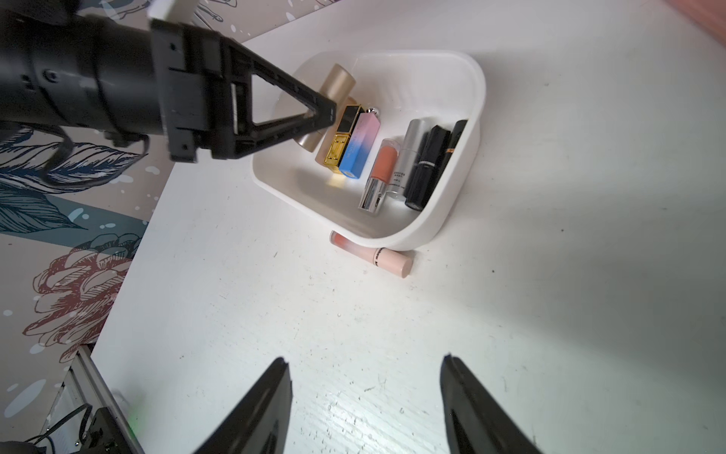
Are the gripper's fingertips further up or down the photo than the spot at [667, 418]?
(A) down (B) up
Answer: (B) up
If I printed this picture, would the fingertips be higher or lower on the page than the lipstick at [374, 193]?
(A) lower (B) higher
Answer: (A) lower
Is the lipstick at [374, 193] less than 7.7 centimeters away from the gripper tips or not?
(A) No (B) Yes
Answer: (A) No
